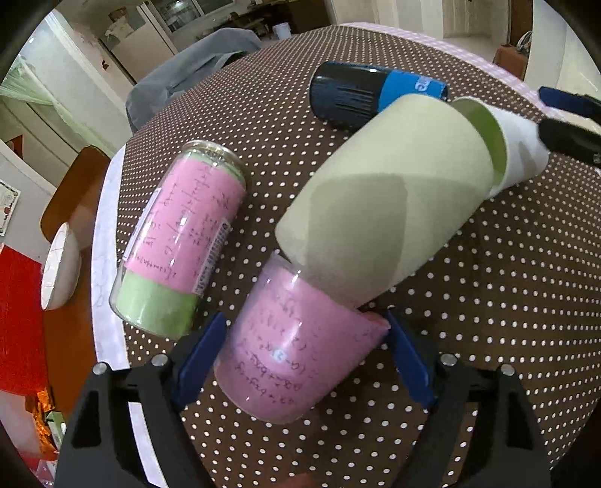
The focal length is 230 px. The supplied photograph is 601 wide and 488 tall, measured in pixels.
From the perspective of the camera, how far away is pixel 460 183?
77 mm

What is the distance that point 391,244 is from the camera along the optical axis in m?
0.084

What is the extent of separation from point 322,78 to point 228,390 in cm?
21.7

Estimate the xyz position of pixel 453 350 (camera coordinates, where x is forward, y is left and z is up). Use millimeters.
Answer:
(105, -89, -58)

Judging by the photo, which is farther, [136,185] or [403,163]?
[136,185]

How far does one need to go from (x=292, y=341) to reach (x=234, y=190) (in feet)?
0.360

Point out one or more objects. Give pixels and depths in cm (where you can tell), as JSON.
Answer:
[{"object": "white paper cup", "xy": [522, 149]}, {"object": "green cup", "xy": [379, 210], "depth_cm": 8.2}, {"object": "pink-and-green jar", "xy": [184, 240], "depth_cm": 12.6}, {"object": "pink cup", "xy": [300, 345], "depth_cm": 7.8}]

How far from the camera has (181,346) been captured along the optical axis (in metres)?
0.078

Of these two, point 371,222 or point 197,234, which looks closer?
point 371,222

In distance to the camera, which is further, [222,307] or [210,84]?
[210,84]

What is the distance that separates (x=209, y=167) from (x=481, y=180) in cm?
15.5

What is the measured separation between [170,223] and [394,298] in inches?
5.62

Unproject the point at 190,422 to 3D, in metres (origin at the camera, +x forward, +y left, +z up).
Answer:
(0.127, 0.086, -0.131)

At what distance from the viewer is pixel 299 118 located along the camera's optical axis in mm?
213

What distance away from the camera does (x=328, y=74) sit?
0.475ft

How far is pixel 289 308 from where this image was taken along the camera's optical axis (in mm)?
80

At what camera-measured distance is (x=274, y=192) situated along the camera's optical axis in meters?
0.182

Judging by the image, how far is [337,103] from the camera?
0.508 feet
